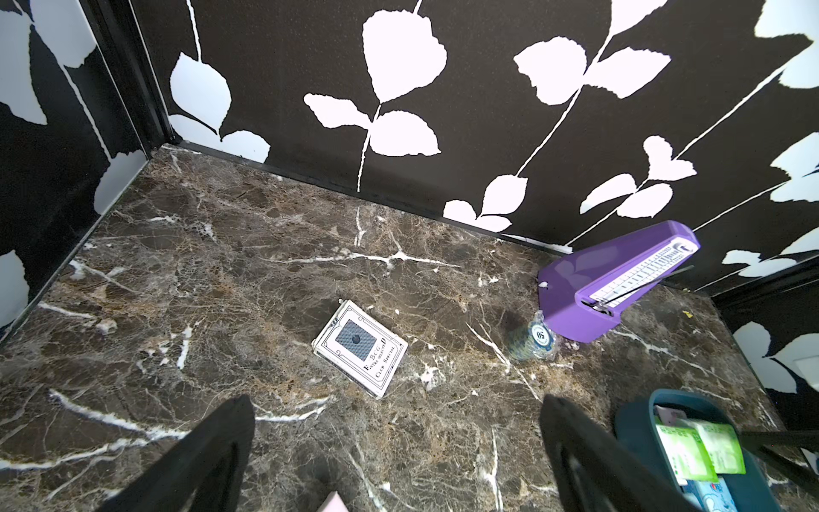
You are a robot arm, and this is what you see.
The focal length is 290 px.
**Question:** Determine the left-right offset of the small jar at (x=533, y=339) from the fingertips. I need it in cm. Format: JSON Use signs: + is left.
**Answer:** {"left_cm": -17.1}

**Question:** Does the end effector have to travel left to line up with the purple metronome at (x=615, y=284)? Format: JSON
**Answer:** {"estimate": false}

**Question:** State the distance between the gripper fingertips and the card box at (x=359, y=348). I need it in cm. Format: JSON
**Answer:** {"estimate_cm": 24.1}

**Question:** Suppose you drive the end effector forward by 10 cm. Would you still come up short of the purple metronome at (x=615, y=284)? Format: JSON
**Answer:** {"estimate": true}

